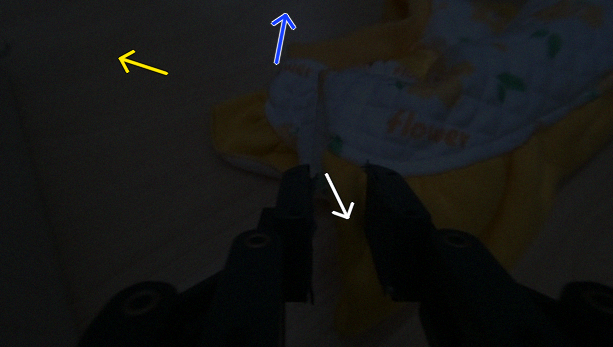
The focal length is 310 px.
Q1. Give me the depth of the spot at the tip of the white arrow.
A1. The spot at the tip of the white arrow sits about 10.7 cm away.

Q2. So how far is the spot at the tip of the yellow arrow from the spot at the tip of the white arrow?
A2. About 20.7 cm, straight-line.

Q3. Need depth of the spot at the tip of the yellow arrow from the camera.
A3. 21.9 cm, roughly.

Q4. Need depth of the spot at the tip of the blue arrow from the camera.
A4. Depth: 24.8 cm.

